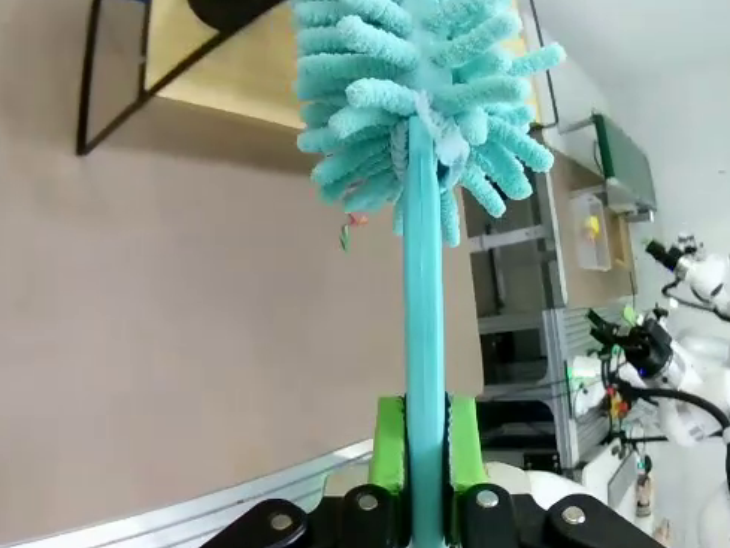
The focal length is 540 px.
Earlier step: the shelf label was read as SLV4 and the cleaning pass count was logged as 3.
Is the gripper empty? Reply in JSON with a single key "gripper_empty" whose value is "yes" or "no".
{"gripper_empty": "no"}

Distance from camera to the surface at column 35, row 432: does it exceed 70cm? True or false?
False

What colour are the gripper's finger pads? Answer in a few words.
Bright green

Tell me how far into the scene the surface at column 36, row 120 sits, measured from the camera.
48.1cm

What's the camera depth reading for the surface at column 138, row 3?
58.4cm

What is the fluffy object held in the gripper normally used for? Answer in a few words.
Dusting surfaces

Need to know if the teal duster at column 408, row 48 is further from the camera than the surface at column 687, row 202. True or false?
False

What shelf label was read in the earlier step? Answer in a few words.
SLV4

